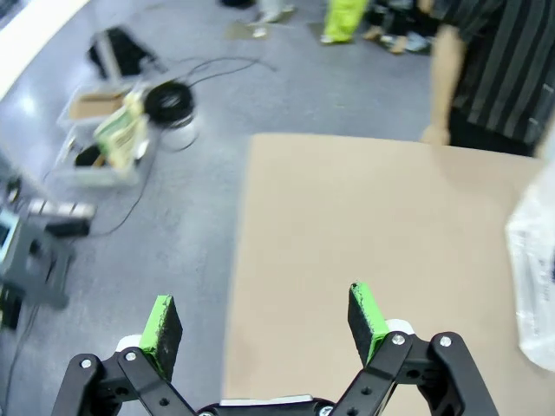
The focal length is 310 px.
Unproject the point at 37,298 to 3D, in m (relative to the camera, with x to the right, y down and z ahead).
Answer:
(-1.149, 0.412, 1.157)

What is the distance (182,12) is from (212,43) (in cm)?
76.1

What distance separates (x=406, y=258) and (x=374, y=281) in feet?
0.222

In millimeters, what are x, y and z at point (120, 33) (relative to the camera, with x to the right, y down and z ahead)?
(-1037, -1191, 1667)

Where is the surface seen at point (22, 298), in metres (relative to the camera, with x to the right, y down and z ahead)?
(-1.417, 0.479, 1.293)

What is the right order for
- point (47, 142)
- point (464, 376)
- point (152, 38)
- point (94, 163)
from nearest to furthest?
point (464, 376) → point (94, 163) → point (47, 142) → point (152, 38)

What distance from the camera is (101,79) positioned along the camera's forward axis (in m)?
2.099

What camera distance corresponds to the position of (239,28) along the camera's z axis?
7.585 ft

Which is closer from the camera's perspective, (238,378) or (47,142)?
(238,378)

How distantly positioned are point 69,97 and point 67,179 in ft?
3.199

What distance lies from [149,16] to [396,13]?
7.578 ft

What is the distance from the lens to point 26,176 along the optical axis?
1.224 metres

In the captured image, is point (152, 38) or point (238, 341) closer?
point (238, 341)

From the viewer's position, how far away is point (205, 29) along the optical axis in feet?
7.635

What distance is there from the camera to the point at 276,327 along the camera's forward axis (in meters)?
0.427

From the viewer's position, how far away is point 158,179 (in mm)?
1647

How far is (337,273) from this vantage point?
0.462 meters

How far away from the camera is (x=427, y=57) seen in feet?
7.116

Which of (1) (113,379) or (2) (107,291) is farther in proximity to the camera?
(2) (107,291)

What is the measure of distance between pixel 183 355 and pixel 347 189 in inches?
43.64

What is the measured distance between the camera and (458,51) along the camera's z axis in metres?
0.537

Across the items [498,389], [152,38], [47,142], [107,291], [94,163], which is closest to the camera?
[498,389]

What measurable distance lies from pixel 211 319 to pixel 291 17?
244.9 centimetres
